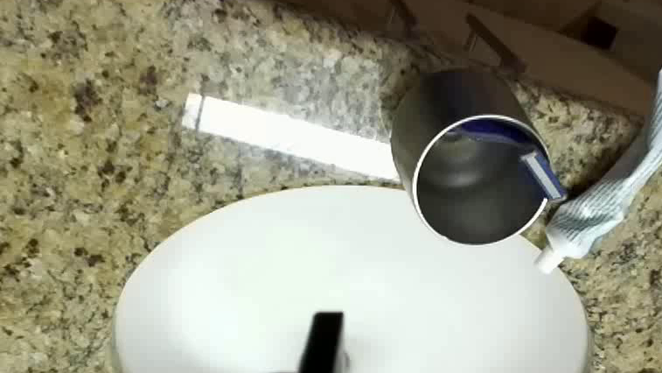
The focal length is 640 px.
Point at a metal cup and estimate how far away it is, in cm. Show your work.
Position in the image: (481, 186)
Endpoints: (429, 74), (510, 236)
Size in the image = sqrt((510 - 429)**2 + (236 - 74)**2) = 181 px
Physical size ~ 11.0 cm
Depth = focal length * physical size / size in the image = 640 * 11.0 / 181 = 38.9 cm
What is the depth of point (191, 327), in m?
0.526
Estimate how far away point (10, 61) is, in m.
0.404
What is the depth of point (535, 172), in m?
0.330
